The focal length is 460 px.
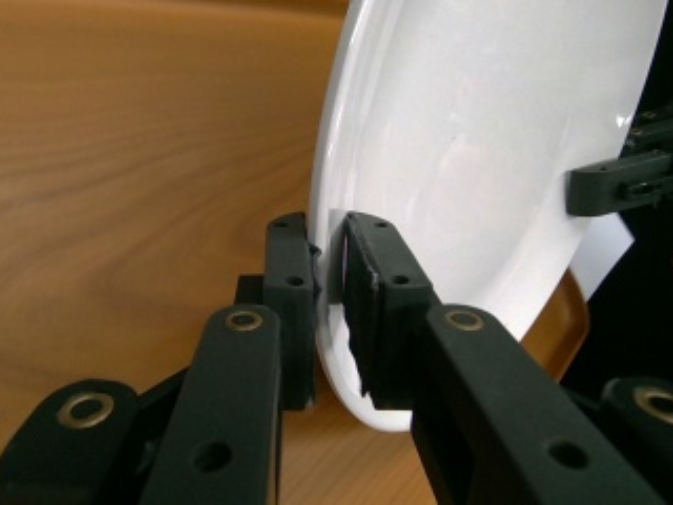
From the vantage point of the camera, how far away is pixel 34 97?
0.14 meters

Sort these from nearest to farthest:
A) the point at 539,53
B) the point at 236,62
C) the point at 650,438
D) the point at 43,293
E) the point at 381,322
1. the point at 650,438
2. the point at 381,322
3. the point at 43,293
4. the point at 539,53
5. the point at 236,62

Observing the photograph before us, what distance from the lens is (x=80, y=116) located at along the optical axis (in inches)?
5.95

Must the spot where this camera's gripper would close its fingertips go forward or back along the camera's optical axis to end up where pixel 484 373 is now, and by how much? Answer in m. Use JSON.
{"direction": "back", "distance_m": 0.049}

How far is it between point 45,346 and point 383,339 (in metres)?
0.10

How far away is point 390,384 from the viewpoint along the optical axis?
0.09 meters

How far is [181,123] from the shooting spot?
0.584ft

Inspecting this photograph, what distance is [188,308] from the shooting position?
15.1 cm

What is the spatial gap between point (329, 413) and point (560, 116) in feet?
0.53

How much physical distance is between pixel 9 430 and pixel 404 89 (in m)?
0.14

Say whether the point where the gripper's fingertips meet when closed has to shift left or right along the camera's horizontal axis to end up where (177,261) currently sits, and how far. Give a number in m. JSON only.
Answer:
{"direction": "left", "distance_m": 0.055}

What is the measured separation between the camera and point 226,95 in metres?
0.20

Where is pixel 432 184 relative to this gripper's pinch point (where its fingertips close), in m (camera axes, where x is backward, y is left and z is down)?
(-0.057, -0.034, -0.027)

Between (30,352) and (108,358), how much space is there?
2.0 centimetres

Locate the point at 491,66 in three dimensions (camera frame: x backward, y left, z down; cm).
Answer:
(-16.7, -5.4, -6.6)

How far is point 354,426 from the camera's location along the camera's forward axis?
0.18 m

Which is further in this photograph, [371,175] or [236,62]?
[236,62]

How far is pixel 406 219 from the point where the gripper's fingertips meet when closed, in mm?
60

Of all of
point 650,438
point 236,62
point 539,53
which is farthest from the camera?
point 236,62

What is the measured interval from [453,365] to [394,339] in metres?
0.02

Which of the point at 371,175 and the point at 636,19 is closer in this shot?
the point at 371,175

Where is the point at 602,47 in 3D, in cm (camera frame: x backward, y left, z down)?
(-19.7, -10.9, -8.4)

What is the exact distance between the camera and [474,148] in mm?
180

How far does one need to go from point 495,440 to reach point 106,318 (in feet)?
0.39

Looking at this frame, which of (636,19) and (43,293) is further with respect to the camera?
(636,19)

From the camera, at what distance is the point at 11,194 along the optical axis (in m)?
0.13

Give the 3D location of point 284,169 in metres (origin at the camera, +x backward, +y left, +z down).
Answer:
(-0.204, 0.024, -0.037)
